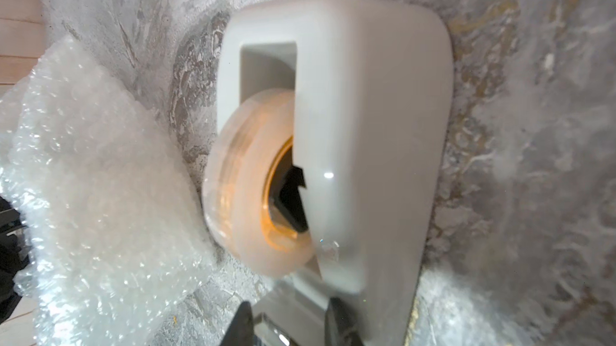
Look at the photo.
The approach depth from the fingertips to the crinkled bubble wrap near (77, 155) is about 8.3 cm.
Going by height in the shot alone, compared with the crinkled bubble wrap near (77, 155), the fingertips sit lower.
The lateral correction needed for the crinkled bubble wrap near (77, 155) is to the left.
